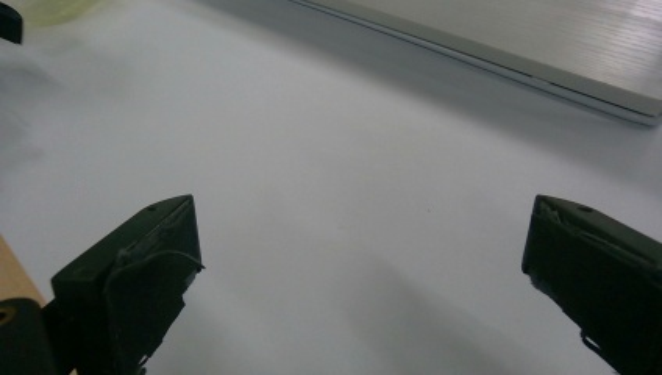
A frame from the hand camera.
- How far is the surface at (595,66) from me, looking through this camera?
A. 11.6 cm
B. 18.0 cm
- B. 18.0 cm
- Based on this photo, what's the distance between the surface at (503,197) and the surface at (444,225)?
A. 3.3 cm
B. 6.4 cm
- A. 3.3 cm
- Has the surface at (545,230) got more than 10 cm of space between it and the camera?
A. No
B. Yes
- A. No
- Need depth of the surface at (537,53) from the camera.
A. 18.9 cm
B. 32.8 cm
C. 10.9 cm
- A. 18.9 cm
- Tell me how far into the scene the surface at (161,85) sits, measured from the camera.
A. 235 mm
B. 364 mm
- A. 235 mm
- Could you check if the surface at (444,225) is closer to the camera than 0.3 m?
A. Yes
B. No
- A. Yes
